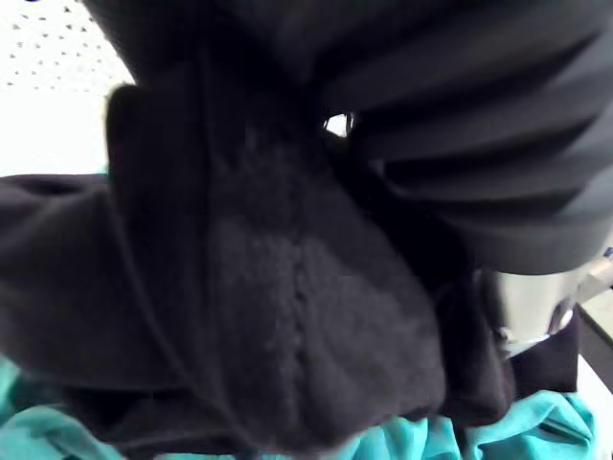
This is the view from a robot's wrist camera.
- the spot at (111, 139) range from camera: 6.0 centimeters
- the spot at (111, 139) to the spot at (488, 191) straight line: 7.9 centimeters
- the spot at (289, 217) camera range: 6.0 centimeters
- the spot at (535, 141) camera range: 5.4 centimeters
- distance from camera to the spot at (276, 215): 6.0 centimeters
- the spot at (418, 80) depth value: 5.4 centimeters
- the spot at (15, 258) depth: 6.6 centimeters
